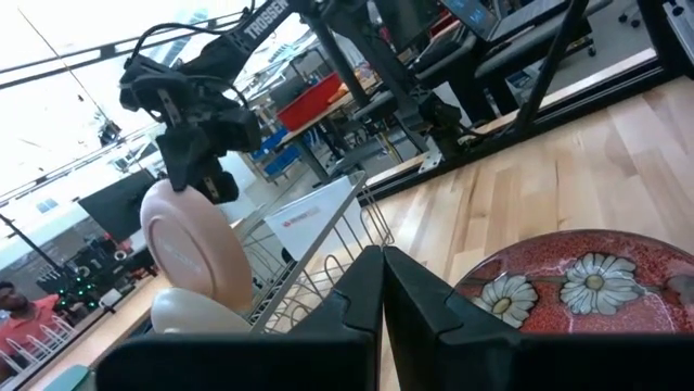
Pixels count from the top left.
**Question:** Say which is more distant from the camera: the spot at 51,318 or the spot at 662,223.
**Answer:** the spot at 51,318

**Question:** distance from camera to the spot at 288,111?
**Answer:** 10.4 ft

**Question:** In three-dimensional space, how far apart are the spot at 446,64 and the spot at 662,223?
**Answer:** 2.8 ft

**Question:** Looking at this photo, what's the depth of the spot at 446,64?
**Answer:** 3.5 ft

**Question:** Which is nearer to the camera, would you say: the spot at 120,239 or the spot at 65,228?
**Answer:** the spot at 120,239

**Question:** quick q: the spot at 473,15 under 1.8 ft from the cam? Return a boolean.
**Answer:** false

